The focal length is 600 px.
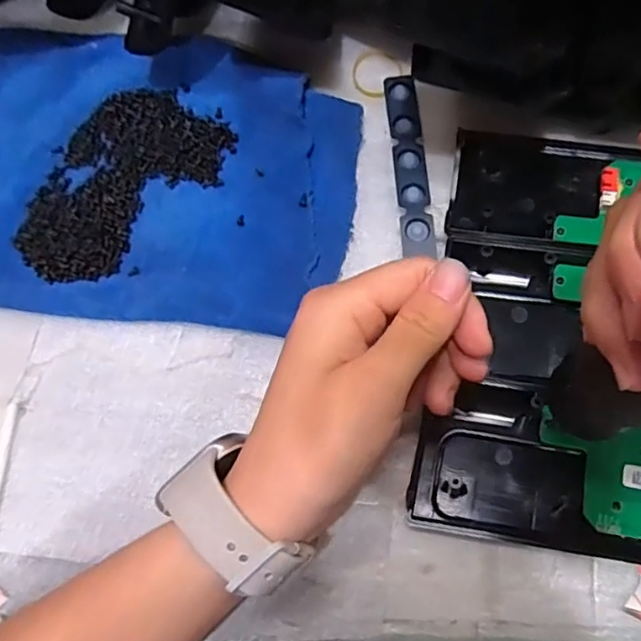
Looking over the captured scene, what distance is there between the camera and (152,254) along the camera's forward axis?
33.0 cm

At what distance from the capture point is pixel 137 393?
1.006 ft

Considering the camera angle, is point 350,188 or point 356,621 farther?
point 350,188

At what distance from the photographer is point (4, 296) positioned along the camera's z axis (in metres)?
0.339

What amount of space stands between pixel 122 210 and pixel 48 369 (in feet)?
0.291

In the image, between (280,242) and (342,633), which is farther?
(280,242)

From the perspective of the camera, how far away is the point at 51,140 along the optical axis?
0.365 meters

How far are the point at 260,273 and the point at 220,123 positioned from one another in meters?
0.092

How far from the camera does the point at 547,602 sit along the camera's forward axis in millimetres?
238

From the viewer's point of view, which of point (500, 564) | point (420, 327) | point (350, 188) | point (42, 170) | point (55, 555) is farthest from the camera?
point (42, 170)

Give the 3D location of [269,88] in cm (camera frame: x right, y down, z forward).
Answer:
(-2.3, -12.2, 34.3)

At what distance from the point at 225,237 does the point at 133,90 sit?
0.339 ft

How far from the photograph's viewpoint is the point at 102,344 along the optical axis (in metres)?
0.321

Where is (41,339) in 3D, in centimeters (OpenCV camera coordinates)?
(-13.3, 1.2, 32.8)

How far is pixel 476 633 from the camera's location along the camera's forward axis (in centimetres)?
24.2

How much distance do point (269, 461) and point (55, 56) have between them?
0.290 m

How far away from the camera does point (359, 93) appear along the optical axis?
0.349m

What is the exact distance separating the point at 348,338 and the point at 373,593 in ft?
0.406

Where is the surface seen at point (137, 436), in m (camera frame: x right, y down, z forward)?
(-0.082, 0.056, 0.299)

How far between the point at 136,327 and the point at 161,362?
2.3 centimetres

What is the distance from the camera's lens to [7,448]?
0.309 meters

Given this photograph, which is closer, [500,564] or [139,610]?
[139,610]

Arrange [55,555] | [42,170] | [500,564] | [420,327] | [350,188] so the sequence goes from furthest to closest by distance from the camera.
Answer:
[42,170]
[350,188]
[55,555]
[500,564]
[420,327]
